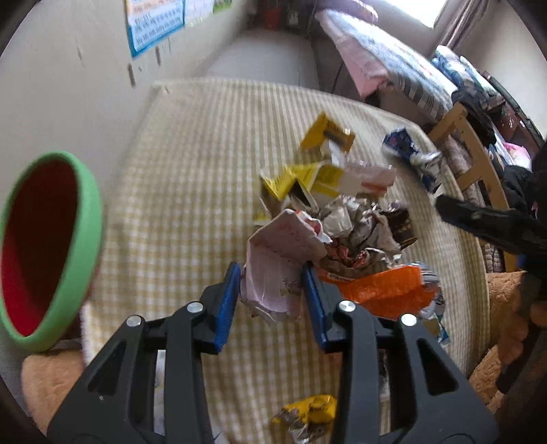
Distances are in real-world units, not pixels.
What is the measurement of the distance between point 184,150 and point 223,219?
0.323 ft

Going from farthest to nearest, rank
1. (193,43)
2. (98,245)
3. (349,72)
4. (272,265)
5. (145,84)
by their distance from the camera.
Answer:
(193,43)
(349,72)
(145,84)
(98,245)
(272,265)

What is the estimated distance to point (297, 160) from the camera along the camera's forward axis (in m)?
0.24

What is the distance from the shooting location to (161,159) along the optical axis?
20.7 centimetres

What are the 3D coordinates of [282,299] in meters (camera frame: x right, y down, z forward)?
(0.005, 0.044, 0.103)

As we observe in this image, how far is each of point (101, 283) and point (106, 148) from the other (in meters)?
0.53

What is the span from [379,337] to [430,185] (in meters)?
0.31

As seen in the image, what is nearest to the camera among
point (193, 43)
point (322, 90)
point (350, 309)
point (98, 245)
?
point (350, 309)

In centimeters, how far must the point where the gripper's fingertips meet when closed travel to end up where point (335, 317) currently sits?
6.2

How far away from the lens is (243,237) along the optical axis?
0.625 ft

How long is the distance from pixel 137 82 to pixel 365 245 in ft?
2.53

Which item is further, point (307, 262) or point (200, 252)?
point (200, 252)

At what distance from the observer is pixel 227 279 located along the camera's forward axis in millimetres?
98

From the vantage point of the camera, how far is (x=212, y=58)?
105.9 cm

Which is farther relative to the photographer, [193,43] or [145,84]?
[193,43]

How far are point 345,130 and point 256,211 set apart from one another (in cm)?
15.4

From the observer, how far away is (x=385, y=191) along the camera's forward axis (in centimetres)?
23.3

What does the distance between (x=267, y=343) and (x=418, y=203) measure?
0.915 ft

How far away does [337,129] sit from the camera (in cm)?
23.2

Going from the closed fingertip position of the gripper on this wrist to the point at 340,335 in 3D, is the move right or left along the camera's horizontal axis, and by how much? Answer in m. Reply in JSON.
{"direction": "right", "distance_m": 0.025}

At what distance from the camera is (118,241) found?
15.6cm

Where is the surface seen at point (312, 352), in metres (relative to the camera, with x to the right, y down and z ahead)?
(0.036, 0.123, 0.156)

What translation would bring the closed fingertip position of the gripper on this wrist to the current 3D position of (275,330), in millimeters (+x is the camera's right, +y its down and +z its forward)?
(3, 64, 30)

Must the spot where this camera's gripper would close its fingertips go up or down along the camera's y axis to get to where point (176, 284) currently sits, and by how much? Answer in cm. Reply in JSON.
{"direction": "down", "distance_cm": 2.5}

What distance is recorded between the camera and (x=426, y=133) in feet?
1.83

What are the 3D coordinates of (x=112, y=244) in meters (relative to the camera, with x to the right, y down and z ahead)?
(-0.149, 0.028, 0.153)

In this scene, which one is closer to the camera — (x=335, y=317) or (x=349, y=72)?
(x=335, y=317)
